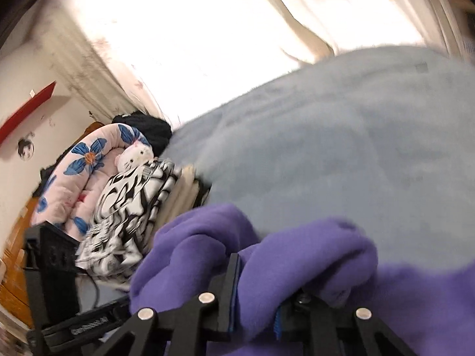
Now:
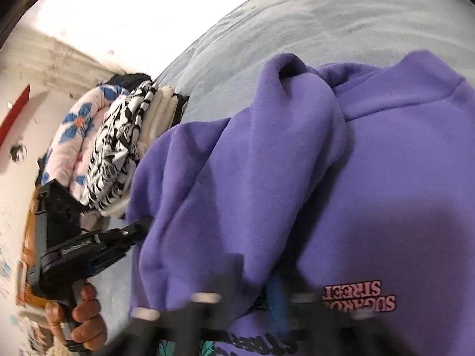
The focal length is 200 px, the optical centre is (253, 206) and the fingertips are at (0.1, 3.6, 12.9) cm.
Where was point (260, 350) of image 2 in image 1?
out of view
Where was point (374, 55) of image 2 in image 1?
[429, 238]
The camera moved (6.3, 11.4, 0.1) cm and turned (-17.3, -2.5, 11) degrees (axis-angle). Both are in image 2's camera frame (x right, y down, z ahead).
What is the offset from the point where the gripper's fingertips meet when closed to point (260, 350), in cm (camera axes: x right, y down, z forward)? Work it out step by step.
In image 1: out of view, so can't triangulate
Depth ≈ 11.3 cm
Right of the camera ≈ 0.5 cm
Down from the camera ≈ 10.0 cm
Offset = (right, down, depth) - fingertips = (0.5, 10.0, 11.3) - (0.1, 3.6, 12.9) = (0.4, 6.4, -1.6) cm
Would closing now pinch that exact spot? no
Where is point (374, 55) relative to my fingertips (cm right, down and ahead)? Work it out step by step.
In image 1: (429, 238)
Lens distortion: too large to triangulate
Depth ≈ 13.9 cm
Right of the camera ≈ 13.1 cm
Down from the camera ≈ -16.5 cm
Offset = (right, down, depth) - fingertips = (13.1, -16.5, 13.9) - (0.1, 3.6, 12.9) = (13.0, -20.1, 1.0) cm
Would closing now pinch that exact spot? no
